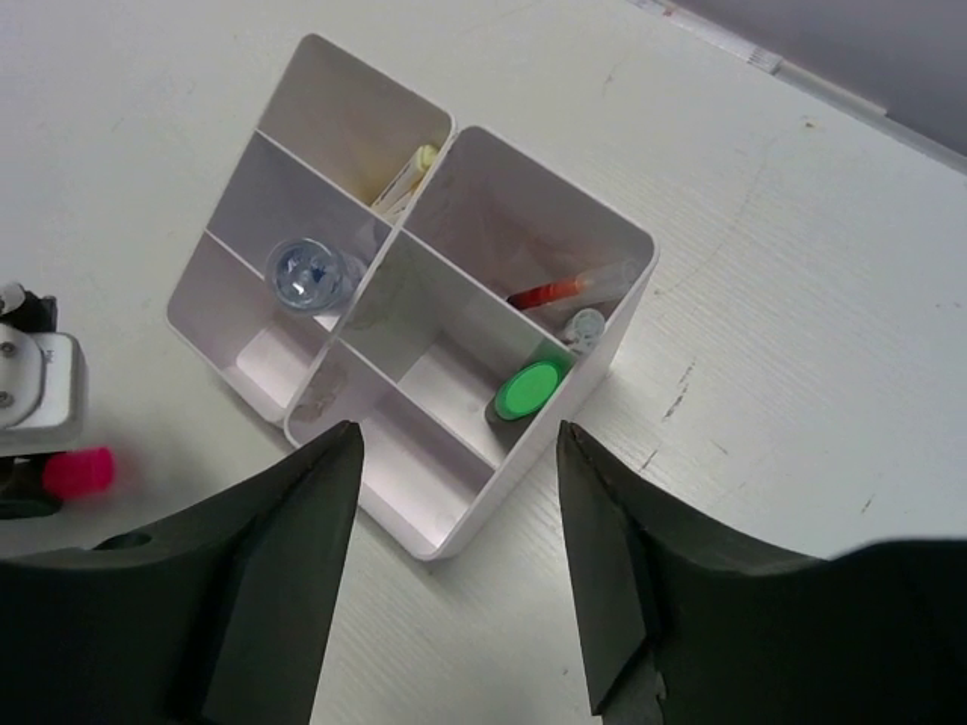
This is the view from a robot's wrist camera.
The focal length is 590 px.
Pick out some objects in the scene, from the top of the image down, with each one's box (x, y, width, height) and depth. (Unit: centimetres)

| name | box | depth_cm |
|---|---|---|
| white compartment organizer | [168, 36, 489, 524] | 27.1 |
| small clear vial | [264, 239, 103, 75] | 23.5 |
| red syringe | [506, 260, 136, 51] | 23.5 |
| small clear vial | [558, 308, 48, 47] | 20.8 |

